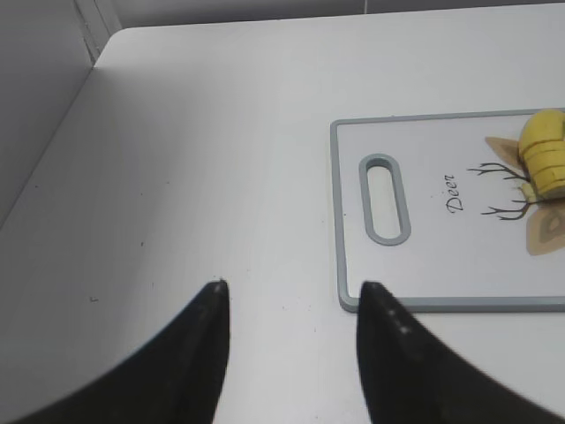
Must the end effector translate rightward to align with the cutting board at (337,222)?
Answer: Yes.
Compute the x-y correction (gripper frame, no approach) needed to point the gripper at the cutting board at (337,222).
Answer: Right by 0.046 meters; down by 0.089 meters.
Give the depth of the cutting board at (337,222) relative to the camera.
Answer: 0.400 meters.
